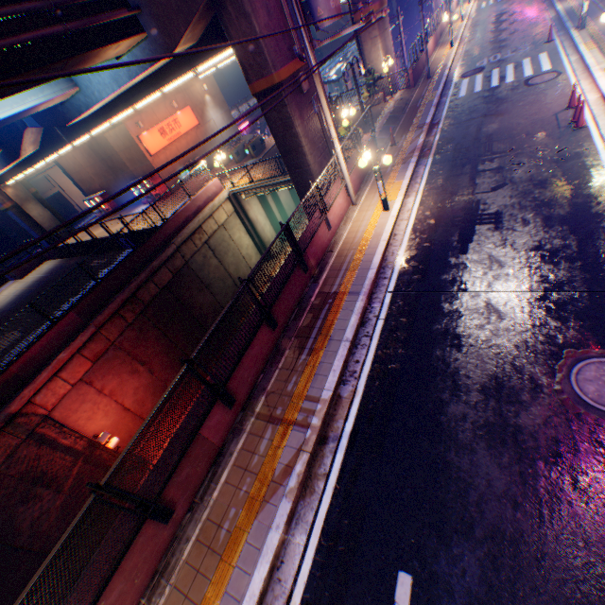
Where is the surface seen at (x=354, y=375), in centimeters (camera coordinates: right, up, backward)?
(121, -172, -708)

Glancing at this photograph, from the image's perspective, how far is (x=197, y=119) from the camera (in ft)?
92.3

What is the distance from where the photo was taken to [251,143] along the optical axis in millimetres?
23312

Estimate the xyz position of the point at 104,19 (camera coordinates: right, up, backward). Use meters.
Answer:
(-6.18, 8.83, -9.44)

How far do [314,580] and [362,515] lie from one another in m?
1.19

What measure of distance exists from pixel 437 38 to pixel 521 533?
123ft

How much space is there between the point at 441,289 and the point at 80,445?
16.4 metres

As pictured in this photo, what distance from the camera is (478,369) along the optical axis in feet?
20.0

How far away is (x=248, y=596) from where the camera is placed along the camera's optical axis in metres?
4.79

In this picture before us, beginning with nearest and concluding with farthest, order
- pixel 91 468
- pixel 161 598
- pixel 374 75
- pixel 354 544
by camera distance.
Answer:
pixel 354 544 → pixel 161 598 → pixel 91 468 → pixel 374 75

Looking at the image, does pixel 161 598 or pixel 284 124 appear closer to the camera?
pixel 161 598

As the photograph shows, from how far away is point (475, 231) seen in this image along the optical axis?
29.2 ft

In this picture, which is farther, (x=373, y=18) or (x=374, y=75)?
(x=374, y=75)

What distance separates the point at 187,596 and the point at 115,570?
4.26 ft

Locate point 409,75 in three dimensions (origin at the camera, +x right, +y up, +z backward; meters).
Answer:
(7.18, 15.21, -20.23)

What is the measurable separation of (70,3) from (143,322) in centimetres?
1231

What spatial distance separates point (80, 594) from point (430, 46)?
36.0 meters

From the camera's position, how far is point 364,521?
5062mm

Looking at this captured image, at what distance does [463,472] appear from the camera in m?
5.00

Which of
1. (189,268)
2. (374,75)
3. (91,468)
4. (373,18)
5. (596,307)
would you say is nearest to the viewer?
(596,307)

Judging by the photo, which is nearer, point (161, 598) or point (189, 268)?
point (161, 598)

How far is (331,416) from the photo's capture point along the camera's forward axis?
659 centimetres

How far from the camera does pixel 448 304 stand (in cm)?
746
